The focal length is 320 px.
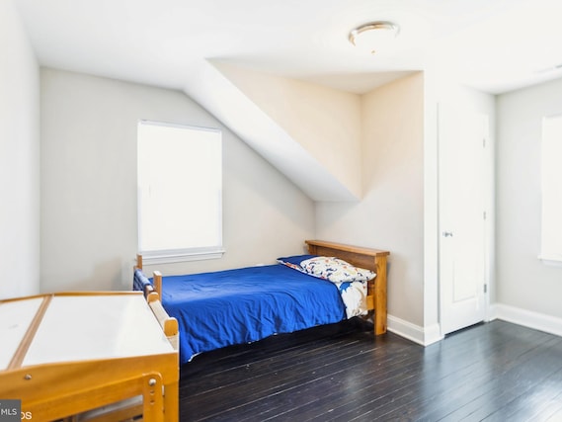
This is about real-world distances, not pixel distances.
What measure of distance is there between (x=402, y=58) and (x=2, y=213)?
2843mm

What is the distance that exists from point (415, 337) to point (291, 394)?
1387 millimetres

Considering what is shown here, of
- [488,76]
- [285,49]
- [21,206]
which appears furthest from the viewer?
[488,76]

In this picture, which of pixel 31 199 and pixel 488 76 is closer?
pixel 31 199

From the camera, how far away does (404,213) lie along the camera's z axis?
9.77 feet

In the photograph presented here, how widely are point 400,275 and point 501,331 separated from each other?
3.77ft

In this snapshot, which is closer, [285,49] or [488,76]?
[285,49]

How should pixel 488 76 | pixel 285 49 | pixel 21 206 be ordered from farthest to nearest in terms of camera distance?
1. pixel 488 76
2. pixel 285 49
3. pixel 21 206

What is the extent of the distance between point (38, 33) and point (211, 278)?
229 cm

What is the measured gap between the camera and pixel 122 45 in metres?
2.31

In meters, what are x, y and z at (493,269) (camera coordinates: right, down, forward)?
(2.27, 0.62, 3.54)

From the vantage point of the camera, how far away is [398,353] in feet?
8.79

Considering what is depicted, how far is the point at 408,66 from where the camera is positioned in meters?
2.74

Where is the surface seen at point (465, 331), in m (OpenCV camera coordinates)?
(1.76, 1.15, 3.16)

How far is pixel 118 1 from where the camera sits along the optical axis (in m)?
1.80

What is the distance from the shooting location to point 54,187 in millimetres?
2653

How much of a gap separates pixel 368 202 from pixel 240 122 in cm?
152

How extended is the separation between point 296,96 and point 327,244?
1.64 metres

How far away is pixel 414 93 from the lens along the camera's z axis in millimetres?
2898

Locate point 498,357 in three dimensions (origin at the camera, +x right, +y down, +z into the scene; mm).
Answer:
(1718, 1159, 2626)

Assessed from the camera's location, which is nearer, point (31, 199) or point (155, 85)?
point (31, 199)

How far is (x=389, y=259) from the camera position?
3121mm

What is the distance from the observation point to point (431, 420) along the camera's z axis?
1843 mm
